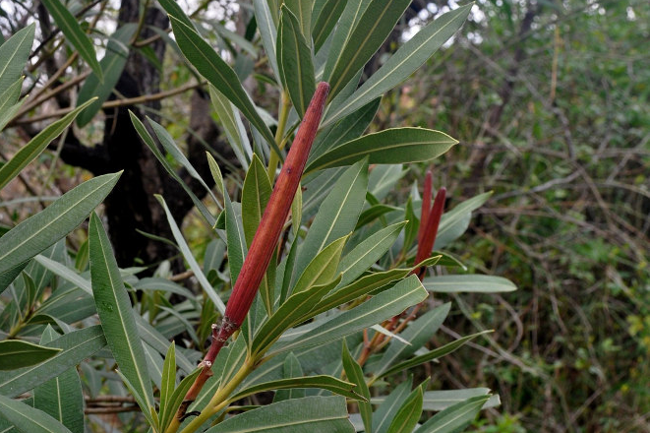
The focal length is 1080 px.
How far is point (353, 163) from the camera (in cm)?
51.7
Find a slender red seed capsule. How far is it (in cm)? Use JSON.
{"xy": [262, 240], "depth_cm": 43.5}
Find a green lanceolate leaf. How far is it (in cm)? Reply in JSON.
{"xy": [72, 419], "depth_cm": 48.6}
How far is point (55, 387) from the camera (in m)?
0.49
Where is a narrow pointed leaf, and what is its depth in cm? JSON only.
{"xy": [118, 317], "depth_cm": 47.1}
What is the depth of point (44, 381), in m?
0.48
